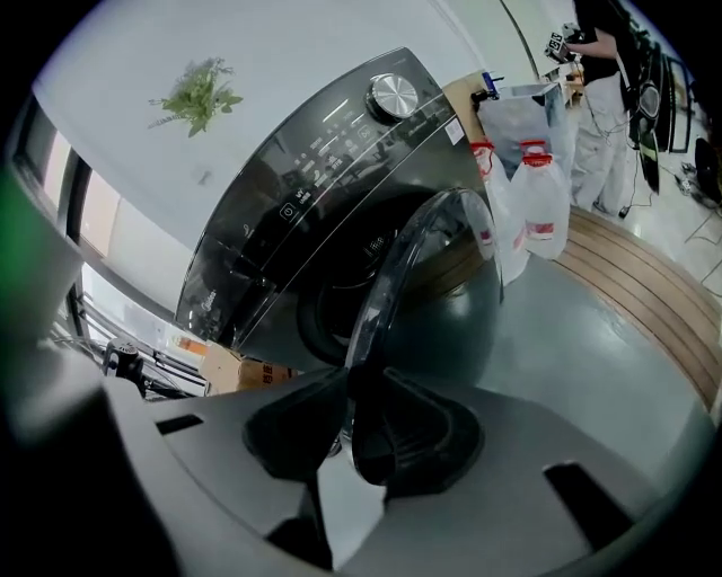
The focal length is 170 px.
Q1. The surface at <502, 389> is how far from the camera in metres?
A1. 0.473 m

Q2. distance the surface at <340, 184> and the surface at <292, 295>
In metres, please.
A2. 0.172 m

Q3. What's the distance to the surface at <520, 254> from the camera position in metres?
A3. 0.532 m

